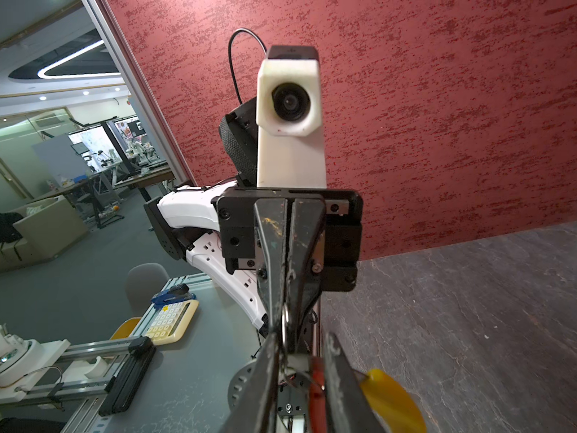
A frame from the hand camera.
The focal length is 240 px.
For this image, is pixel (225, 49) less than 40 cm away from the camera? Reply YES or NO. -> NO
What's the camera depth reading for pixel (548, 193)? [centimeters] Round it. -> 60 cm
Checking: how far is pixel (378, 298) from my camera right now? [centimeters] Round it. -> 58 cm
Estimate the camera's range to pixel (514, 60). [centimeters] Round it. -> 48 cm
